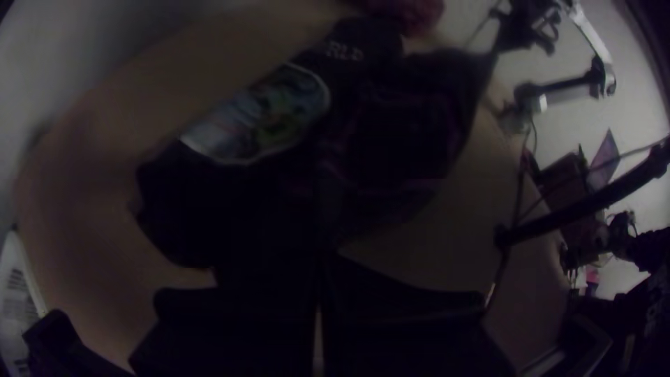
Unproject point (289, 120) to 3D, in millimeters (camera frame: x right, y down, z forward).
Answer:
(-36, -92, 295)

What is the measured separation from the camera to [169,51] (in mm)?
337

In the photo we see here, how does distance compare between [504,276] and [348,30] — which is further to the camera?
[348,30]

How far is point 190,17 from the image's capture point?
396mm

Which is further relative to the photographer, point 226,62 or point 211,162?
point 226,62

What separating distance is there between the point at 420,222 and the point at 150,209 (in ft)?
1.112

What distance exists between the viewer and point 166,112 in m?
0.288

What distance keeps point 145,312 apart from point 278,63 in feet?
1.355

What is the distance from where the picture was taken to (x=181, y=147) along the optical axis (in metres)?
0.239

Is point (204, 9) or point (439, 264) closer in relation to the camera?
point (439, 264)

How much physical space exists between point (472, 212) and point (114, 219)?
51.7 cm

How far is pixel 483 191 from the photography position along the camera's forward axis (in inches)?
14.10

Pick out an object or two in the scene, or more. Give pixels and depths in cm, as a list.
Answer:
- t-shirt (231, 189): 25.0 cm

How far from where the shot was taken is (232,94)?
0.321m

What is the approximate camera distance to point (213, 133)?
0.261 m

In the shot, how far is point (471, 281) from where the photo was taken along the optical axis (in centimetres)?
28.8

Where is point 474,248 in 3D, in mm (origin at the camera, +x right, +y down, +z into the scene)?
(244, 85, 311)

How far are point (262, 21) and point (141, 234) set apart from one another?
47.0 cm
